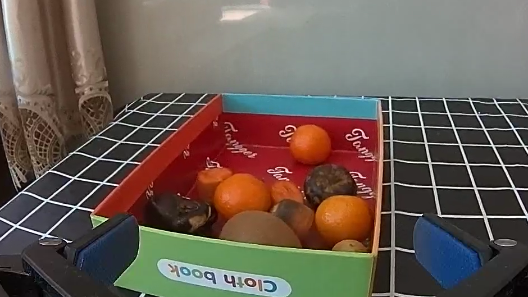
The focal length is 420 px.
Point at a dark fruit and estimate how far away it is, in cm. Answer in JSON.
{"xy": [329, 179], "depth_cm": 31.1}
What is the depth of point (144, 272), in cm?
22.4
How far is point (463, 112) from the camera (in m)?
0.50
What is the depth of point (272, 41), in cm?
61.7
